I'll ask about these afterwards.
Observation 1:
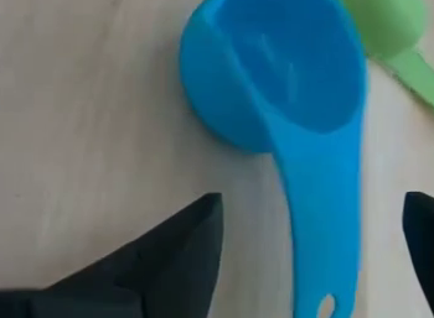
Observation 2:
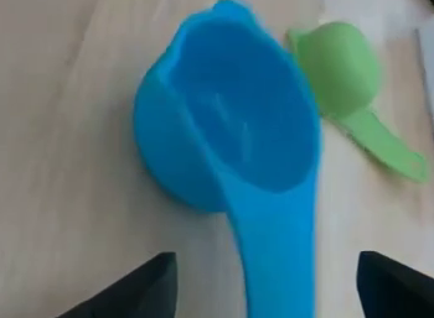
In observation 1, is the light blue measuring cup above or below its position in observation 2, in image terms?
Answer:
above
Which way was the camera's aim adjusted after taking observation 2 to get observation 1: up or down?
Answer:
down
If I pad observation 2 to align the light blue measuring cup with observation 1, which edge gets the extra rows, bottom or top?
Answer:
bottom
